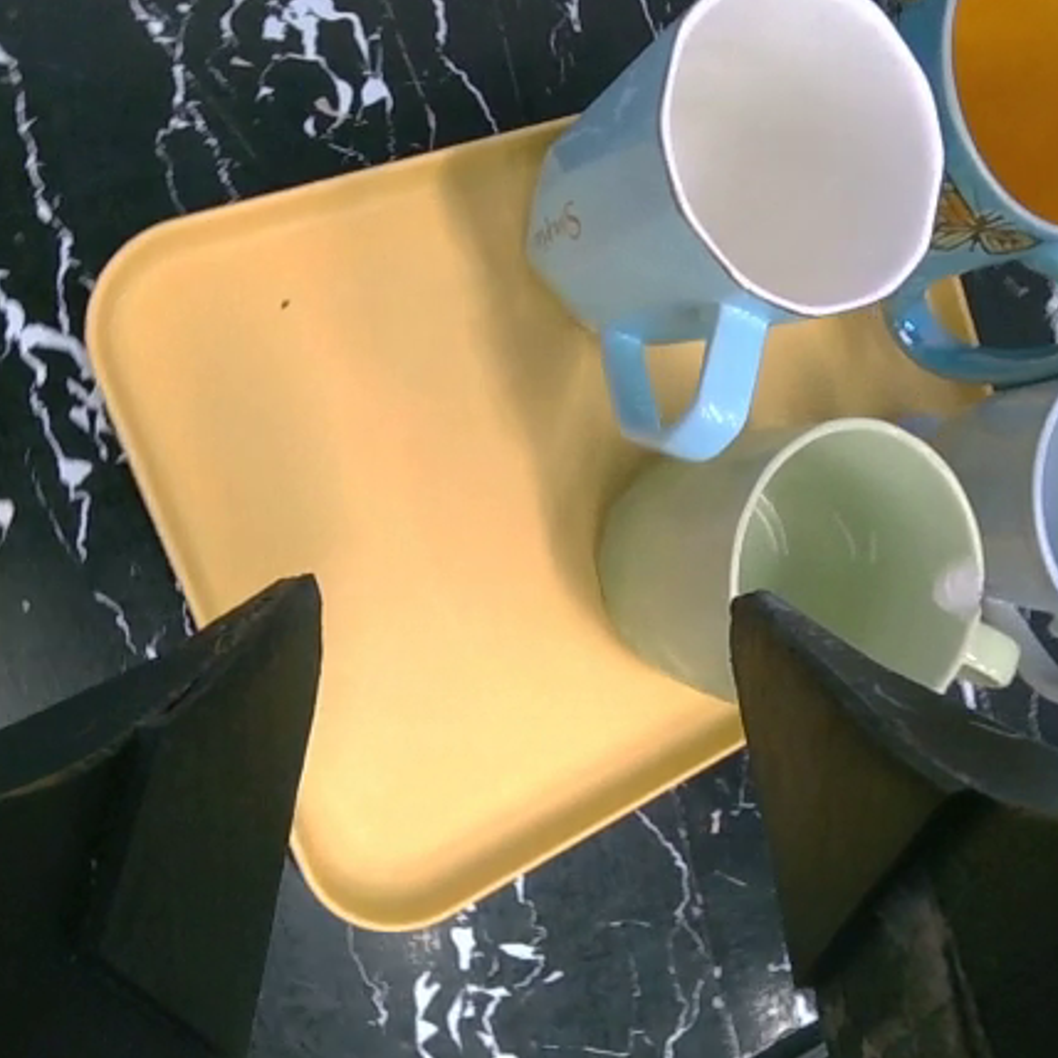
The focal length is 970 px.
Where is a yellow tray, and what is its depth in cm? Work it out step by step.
Location: (357, 401)
Endpoints: (311, 186), (514, 875)
Span in pixels = sqrt((514 - 311)**2 + (875 - 186)**2) = 718 px
Physical span ~ 22.2 cm
Distance from the camera = focal length * physical span / span in pixels = 970 * 22.2 / 718 = 30.0 cm
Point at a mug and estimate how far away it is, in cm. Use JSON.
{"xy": [742, 191], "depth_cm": 23.0}
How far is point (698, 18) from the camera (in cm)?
21.5
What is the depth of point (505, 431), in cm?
31.5
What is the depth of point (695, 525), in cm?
26.6
